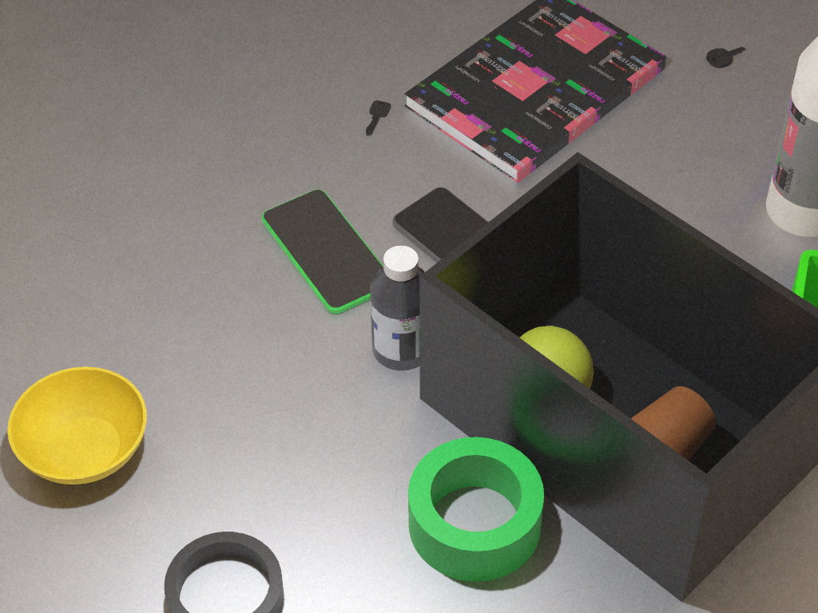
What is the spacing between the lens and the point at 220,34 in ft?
6.112

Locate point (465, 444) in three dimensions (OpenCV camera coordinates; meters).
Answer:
(0.048, 0.117, 1.460)

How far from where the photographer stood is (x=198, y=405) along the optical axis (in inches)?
60.90

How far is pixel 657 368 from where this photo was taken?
5.142 ft

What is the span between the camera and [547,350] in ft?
4.869

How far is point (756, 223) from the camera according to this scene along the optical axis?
1684 millimetres

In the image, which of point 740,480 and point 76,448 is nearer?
point 740,480

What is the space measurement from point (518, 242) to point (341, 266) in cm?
21.3

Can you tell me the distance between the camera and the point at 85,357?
1582 millimetres

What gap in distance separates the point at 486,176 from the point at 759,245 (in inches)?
10.95

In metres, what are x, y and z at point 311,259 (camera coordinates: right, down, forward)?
(-0.094, -0.046, 1.646)

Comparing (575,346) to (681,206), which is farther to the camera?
(681,206)

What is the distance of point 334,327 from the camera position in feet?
5.259

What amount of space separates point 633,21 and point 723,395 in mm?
512

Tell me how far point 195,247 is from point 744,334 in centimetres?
53.8

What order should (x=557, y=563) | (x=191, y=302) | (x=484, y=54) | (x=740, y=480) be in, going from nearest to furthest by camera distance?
(x=740, y=480)
(x=557, y=563)
(x=191, y=302)
(x=484, y=54)

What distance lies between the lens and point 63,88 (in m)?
1.811
